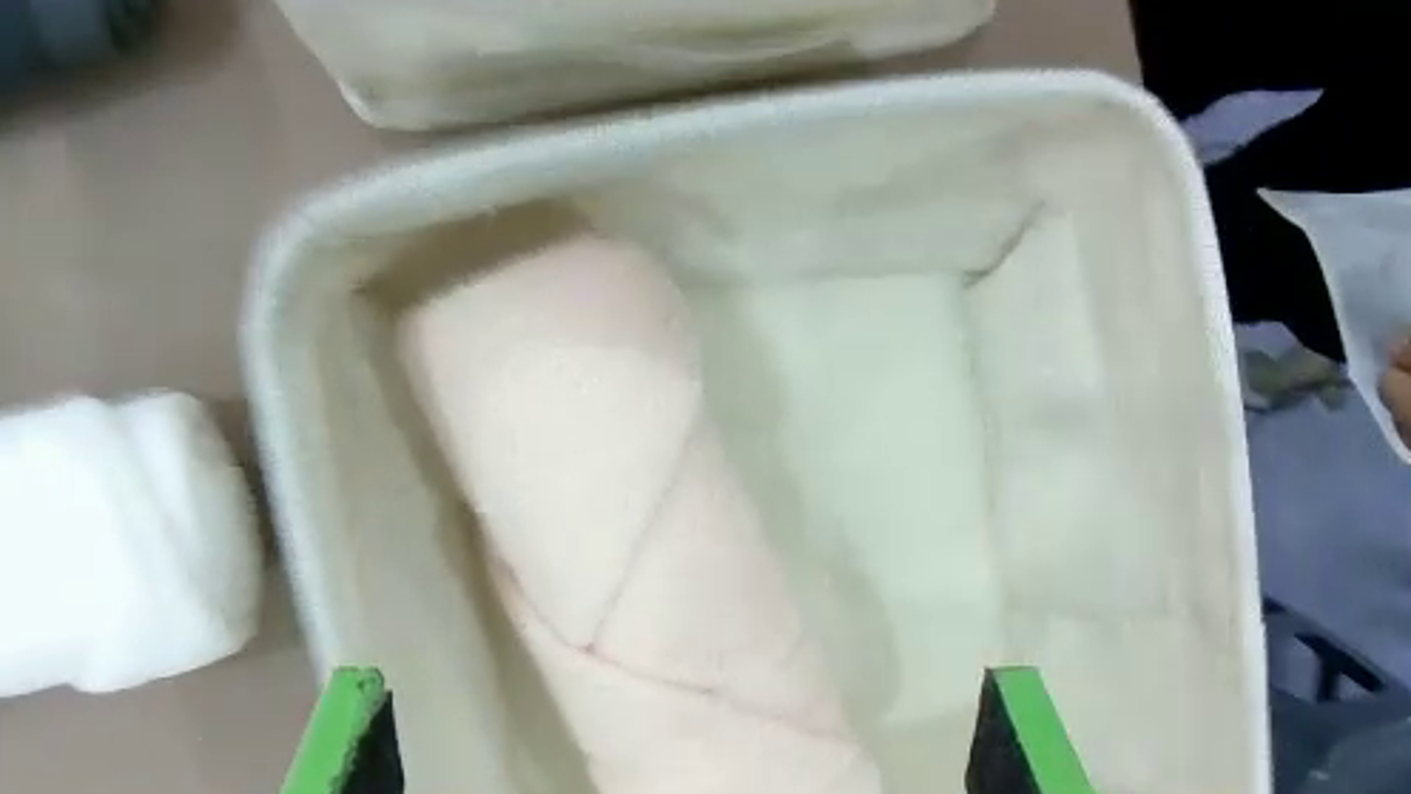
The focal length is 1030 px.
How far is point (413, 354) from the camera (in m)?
0.25
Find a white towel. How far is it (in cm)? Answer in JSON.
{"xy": [66, 542], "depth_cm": 23.8}
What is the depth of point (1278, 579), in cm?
122.5
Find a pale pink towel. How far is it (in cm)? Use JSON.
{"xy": [553, 371], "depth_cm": 24.3}
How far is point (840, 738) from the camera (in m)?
0.29
